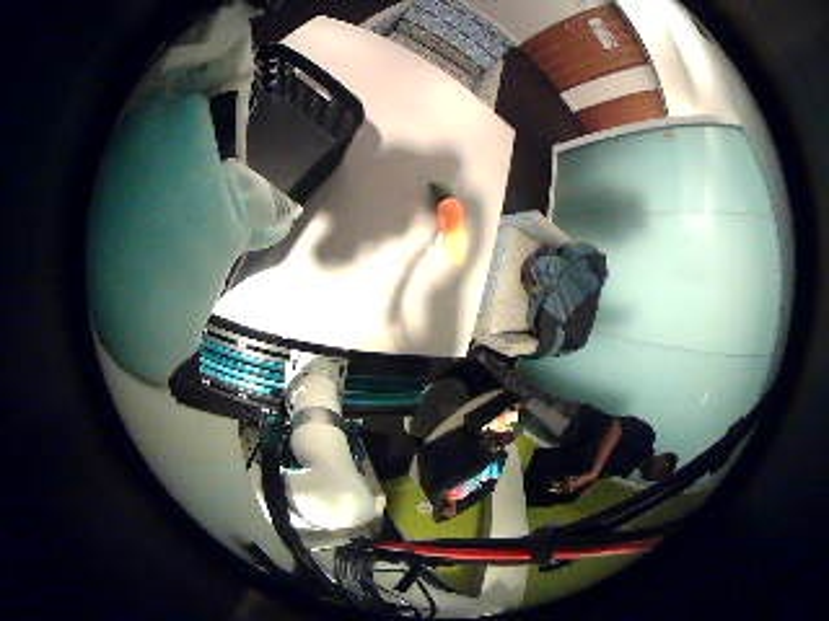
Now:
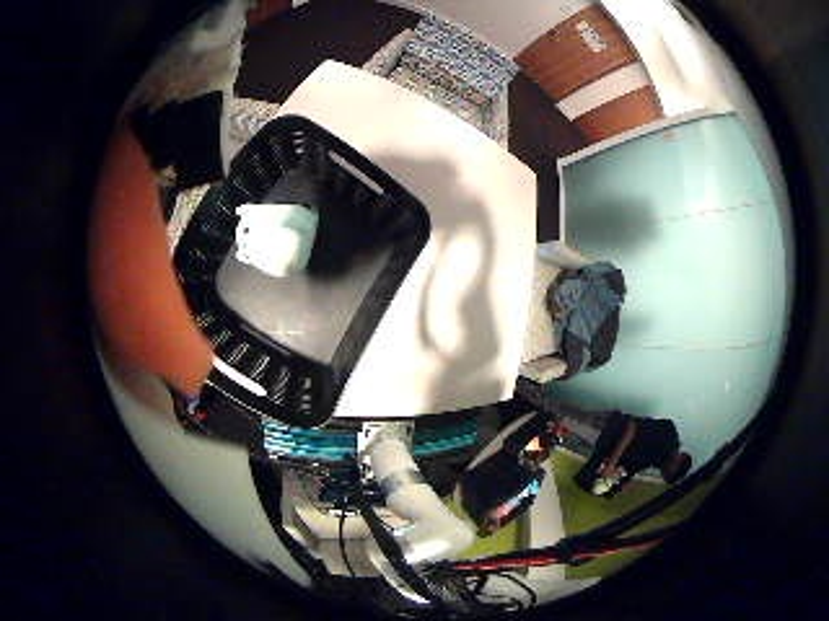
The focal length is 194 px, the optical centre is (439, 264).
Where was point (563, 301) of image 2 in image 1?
[539, 276]
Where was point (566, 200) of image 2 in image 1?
[557, 185]
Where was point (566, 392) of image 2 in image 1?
[535, 374]
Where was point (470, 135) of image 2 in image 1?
[449, 85]
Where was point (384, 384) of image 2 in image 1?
[313, 304]
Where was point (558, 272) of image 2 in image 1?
[537, 248]
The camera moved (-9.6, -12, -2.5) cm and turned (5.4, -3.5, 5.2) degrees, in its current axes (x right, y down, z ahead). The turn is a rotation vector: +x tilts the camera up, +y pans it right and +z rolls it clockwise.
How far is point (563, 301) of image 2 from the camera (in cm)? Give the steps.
Match in image 1: (539, 276)
Lens distortion: too large to triangulate
Depth by eye: about 106.1 cm
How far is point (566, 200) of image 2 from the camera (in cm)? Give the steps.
Match in image 1: (557, 185)
Lens distortion: too large to triangulate
Depth by eye: about 218.5 cm
